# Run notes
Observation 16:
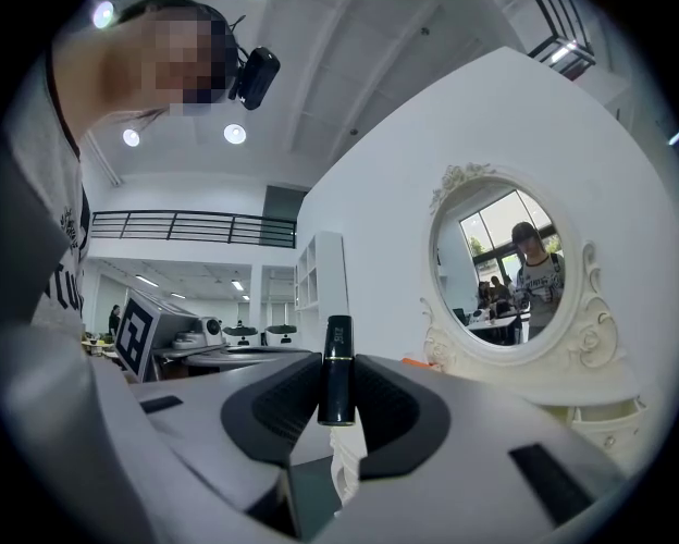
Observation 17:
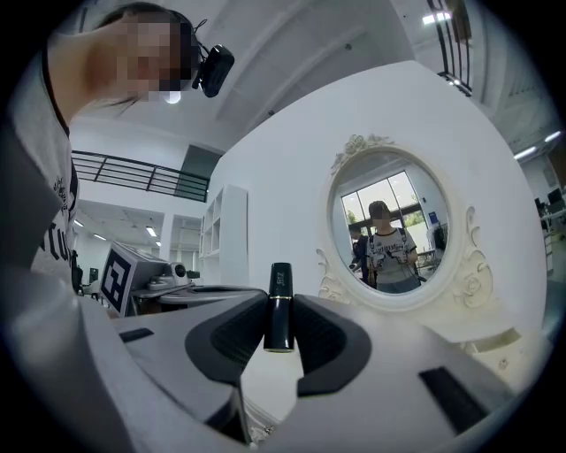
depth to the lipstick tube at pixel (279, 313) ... 0.3 feet
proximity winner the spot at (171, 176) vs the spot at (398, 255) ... The spot at (398, 255)
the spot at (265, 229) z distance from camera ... 3.2 feet
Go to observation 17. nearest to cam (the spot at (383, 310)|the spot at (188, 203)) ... The spot at (383, 310)
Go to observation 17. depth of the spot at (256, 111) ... 11.3 feet
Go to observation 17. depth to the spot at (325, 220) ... 1.9 feet
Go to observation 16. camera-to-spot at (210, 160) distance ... 10.9 feet
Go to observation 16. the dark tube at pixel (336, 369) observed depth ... 0.3 feet
